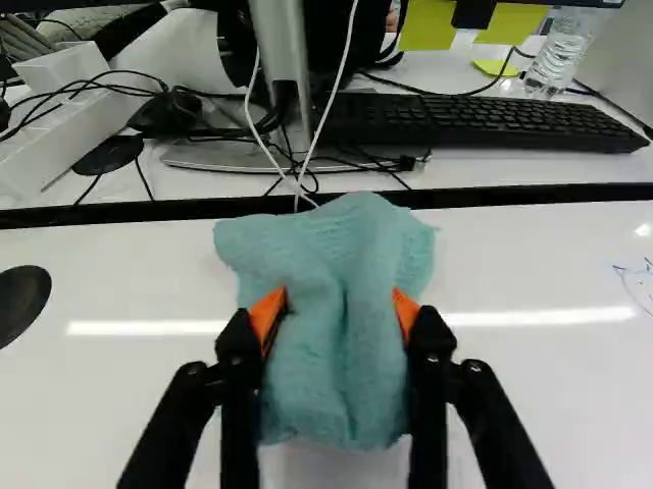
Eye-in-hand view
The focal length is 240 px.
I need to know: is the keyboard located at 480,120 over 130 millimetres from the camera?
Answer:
Yep
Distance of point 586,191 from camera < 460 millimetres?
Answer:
Yep
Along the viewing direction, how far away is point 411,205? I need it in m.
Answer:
That's 0.286 metres.
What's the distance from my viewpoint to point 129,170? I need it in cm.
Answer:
About 30.3 centimetres.
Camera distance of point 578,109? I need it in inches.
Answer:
13.9 inches or so.
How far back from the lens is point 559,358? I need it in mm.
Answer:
Roughly 180 millimetres.
